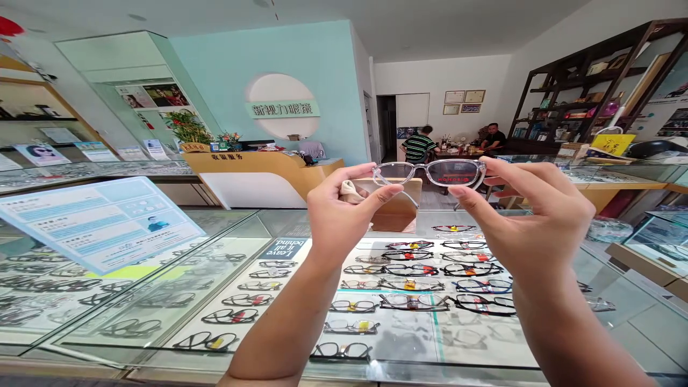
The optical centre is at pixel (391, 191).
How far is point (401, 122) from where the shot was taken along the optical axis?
3.88 m

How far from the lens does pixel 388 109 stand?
16.932ft

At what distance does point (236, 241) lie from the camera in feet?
2.77

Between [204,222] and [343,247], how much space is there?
1347 mm

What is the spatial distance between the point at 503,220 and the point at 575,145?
2.21 metres

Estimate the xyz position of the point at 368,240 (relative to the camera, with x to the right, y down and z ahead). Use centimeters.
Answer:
(-10.7, 30.2, 79.0)

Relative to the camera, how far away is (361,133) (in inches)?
104.62

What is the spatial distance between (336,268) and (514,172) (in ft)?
0.72

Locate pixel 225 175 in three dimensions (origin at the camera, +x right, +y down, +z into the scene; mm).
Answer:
(-1887, -246, 1937)

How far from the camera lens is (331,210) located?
6.90 inches

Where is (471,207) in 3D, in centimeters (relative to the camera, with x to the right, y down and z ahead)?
(7.3, 2.0, 15.7)

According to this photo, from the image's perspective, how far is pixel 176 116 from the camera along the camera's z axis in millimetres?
1546

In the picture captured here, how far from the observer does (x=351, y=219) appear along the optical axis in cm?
17.8

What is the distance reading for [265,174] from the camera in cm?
188.9

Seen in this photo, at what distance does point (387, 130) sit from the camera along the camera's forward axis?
5877 millimetres
